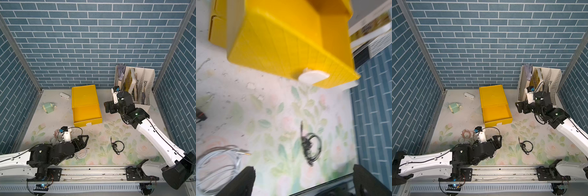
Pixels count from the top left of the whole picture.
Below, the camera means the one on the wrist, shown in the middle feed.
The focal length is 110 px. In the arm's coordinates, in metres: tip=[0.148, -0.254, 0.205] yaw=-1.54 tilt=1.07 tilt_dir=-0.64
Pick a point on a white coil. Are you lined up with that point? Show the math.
White coil: at (216, 163)
Spot straight below the gripper: (230, 152)
Offset right in the picture ≈ -0.019 m
Offset up in the picture ≈ -0.015 m
Picture right, in the arm's axes = (cos(yaw), sin(yaw)) = (cos(-1.54), sin(-1.54)) = (0.031, -1.000)
Picture up, in the arm's axes = (-sin(yaw), cos(yaw)) = (1.000, 0.031)
Move = offset right · picture right + offset up · picture up = -0.019 · (0.031, -1.000) + (-0.015) · (1.000, 0.031) = (-0.016, 0.019) m
Target = tip + move = (0.148, -0.254) + (-0.016, 0.019) = (0.132, -0.235) m
Length of the move = √((-0.016)² + 0.019²) = 0.025 m
Lined up (within 0.02 m)? 0.025 ≥ 0.02, so no
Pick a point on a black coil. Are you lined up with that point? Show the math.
Black coil: at (310, 147)
Spot straight below the gripper: (230, 152)
Offset right in the picture ≈ 0.230 m
Offset up in the picture ≈ -0.002 m
Picture right, in the arm's axes = (cos(yaw), sin(yaw)) = (cos(-1.54), sin(-1.54)) = (0.031, -1.000)
Picture up, in the arm's axes = (-sin(yaw), cos(yaw)) = (1.000, 0.031)
Move = offset right · picture right + offset up · picture up = 0.230 · (0.031, -1.000) + (-0.002) · (1.000, 0.031) = (0.005, -0.230) m
Target = tip + move = (0.148, -0.254) + (0.005, -0.230) = (0.153, -0.484) m
Length of the move = √(0.005² + (-0.230)²) = 0.230 m
Lined up (within 0.02 m)? 0.230 ≥ 0.02, so no
